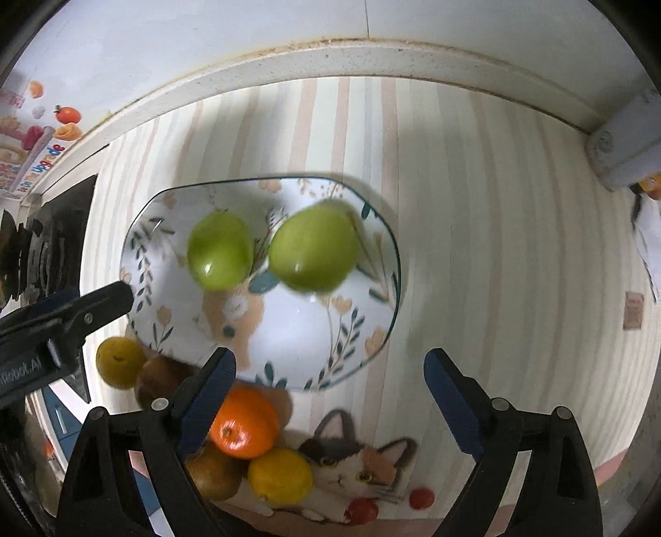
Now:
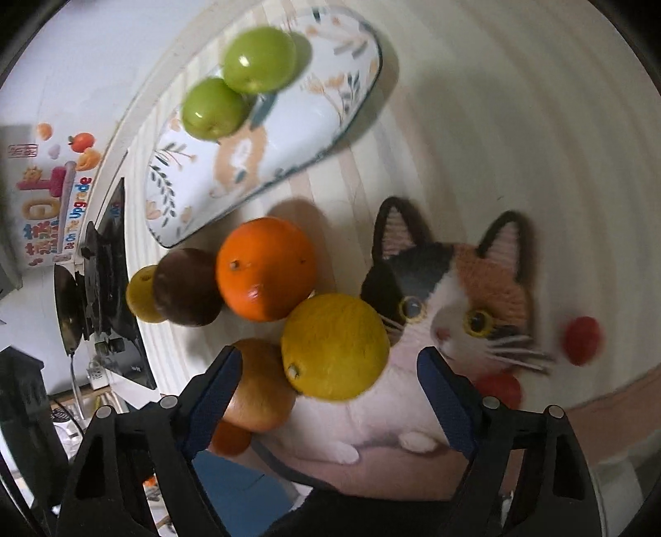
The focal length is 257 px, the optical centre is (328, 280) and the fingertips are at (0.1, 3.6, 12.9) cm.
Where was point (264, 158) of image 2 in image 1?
[256, 333]
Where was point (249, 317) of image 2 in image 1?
[228, 452]
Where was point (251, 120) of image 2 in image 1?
[251, 279]
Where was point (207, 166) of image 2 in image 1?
[195, 287]
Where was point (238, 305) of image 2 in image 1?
[222, 448]
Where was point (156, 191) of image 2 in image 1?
[133, 263]
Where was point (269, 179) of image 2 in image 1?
[260, 374]
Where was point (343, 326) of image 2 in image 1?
[293, 477]
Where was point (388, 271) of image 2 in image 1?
[320, 443]
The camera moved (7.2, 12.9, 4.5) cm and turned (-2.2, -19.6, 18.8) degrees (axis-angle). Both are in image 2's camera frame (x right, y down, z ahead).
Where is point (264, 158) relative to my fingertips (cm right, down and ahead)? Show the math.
Same point in image 1: (256, 333)
Lens distortion: too large to triangulate
Estimated depth ≈ 16.6 cm
Right of the camera ≈ -4.6 cm
Down from the camera ≈ -8.9 cm
From the fingertips = (right, down, depth) - fingertips = (-4.6, -8.9, 16.6) - (0.1, 3.6, 12.9) = (-4.7, -12.5, 3.7) cm
Would the fingertips close on that exact spot? no
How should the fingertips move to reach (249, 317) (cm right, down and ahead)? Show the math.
Same point in image 1: (228, 452)
Lens distortion: too large to triangulate
Estimated depth ≈ 13.9 cm
Right of the camera ≈ -4.5 cm
Down from the camera ≈ 2.1 cm
From the fingertips = (right, down, depth) - fingertips = (-4.5, 2.1, 13.9) - (0.1, 3.6, 12.9) = (-4.6, -1.5, 1.0) cm
Would the fingertips close on that exact spot? maybe
